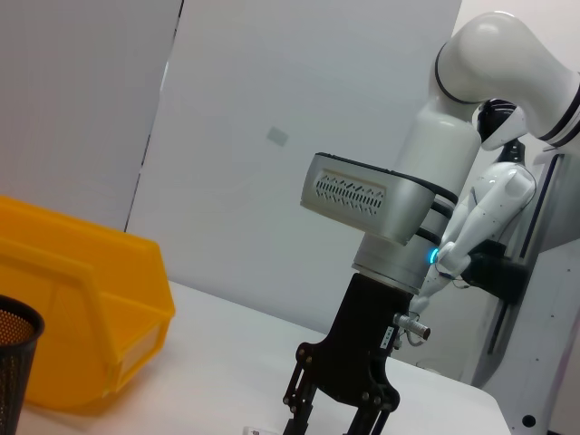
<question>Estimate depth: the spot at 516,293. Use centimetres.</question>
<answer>191.3 centimetres, roughly.</answer>
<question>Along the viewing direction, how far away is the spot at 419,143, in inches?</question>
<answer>It's 18.9 inches away.</answer>
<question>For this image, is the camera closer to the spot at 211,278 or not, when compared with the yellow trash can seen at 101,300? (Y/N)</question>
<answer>N.</answer>
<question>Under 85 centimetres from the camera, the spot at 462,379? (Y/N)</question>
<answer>N.</answer>
